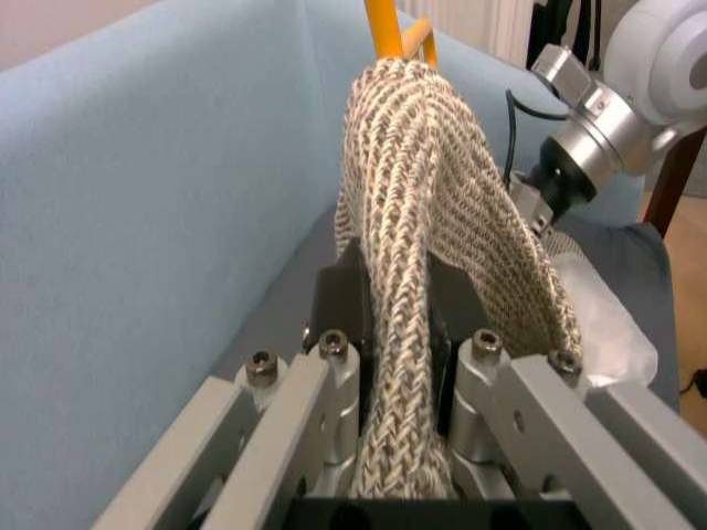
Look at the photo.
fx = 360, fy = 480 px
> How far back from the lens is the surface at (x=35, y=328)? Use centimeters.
Looks like 39.0 cm.
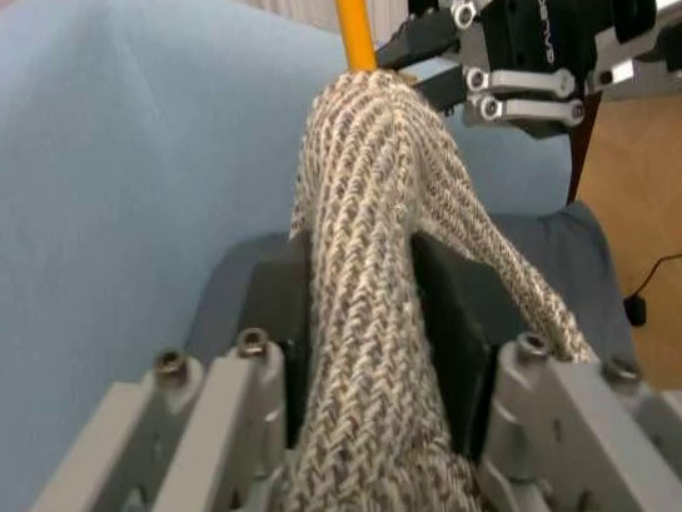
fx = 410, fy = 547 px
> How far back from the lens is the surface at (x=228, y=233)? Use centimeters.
Looks like 68.7 cm.
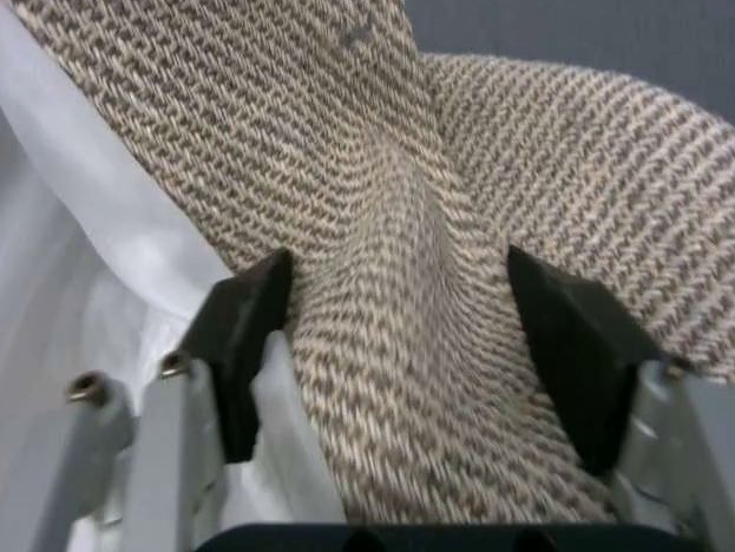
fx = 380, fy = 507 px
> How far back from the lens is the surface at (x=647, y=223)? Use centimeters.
Looks like 12.0 cm.
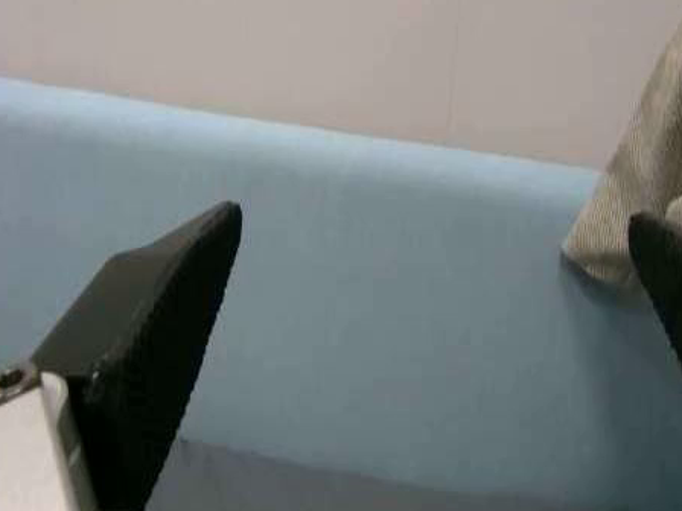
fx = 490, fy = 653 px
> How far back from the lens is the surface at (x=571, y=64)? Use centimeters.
Looks like 71.6 cm.
